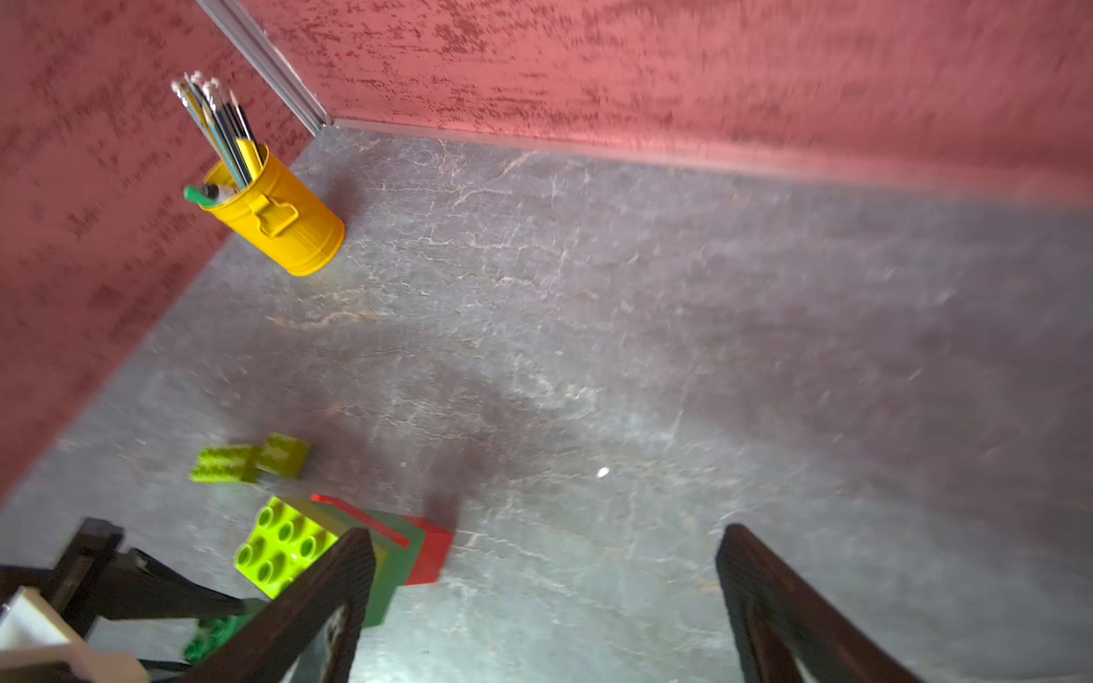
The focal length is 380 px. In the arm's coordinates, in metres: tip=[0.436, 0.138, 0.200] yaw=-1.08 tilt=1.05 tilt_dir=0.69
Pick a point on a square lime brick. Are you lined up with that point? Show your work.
Square lime brick: pixel (282, 456)
Where the gripper would land if lowered straight down: (634, 575)
Gap right in the image ~ -0.301 m
Gap up in the image ~ 0.085 m
Image right, in the arm's axes = (cos(yaw), sin(yaw)) = (cos(-1.08), sin(-1.08)) = (0.471, -0.882)
Image up, in the arm's axes = (-sin(yaw), cos(yaw)) = (0.882, 0.471)
Move = gap right * image right + gap up * image up = -0.301 * (0.471, -0.882) + 0.085 * (0.882, 0.471) = (-0.067, 0.306) m
New position = tip + move = (0.436, 0.138) + (-0.067, 0.306) = (0.369, 0.444) m
Distance to move = sqrt((-0.067)**2 + 0.306**2) = 0.313 m
Lined up (within 0.02 m)? 0.313 >= 0.02, so no
